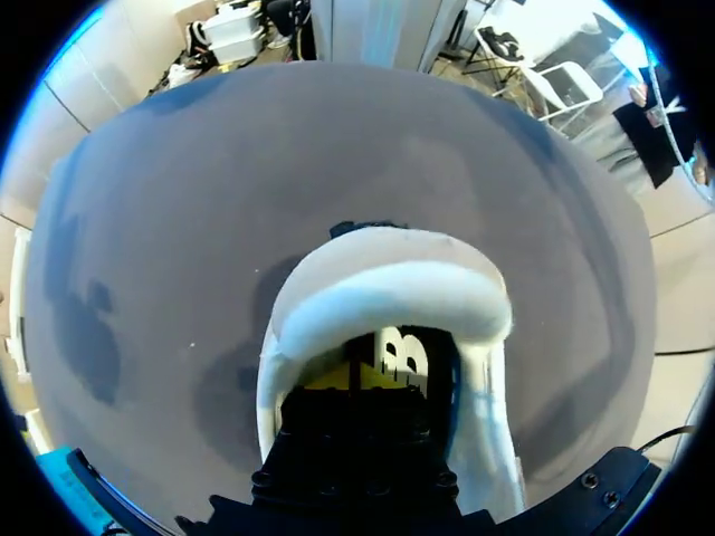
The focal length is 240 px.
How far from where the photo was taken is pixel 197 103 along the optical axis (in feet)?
0.56

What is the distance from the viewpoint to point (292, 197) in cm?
15.9

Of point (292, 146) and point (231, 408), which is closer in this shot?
point (231, 408)

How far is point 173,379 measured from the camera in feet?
0.42

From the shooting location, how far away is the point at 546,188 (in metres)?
0.19

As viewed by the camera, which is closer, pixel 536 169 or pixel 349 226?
pixel 349 226

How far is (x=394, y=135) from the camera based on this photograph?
0.18 meters

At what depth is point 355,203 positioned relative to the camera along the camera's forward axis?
161mm

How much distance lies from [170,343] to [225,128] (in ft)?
0.63

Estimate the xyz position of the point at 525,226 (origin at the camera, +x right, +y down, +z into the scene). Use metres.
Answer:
(0.155, -0.043, 0.172)

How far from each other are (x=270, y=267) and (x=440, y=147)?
0.562ft

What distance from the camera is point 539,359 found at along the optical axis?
152 millimetres

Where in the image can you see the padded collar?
(391, 293)

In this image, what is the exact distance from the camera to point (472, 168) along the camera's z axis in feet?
0.58

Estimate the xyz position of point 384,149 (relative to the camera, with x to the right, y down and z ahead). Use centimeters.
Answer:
(2.4, -10.1, 17.2)

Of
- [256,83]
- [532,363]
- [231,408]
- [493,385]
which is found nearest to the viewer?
[493,385]

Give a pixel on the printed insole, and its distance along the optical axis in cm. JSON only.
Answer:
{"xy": [404, 353], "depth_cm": 9.9}

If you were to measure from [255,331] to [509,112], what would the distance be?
0.37m

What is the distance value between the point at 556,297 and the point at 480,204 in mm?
119
